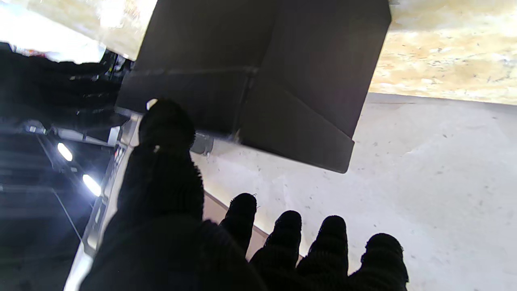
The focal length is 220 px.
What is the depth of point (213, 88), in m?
0.103
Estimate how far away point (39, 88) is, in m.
0.241
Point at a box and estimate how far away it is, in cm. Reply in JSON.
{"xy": [262, 81], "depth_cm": 9.4}
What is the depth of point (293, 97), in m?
0.110
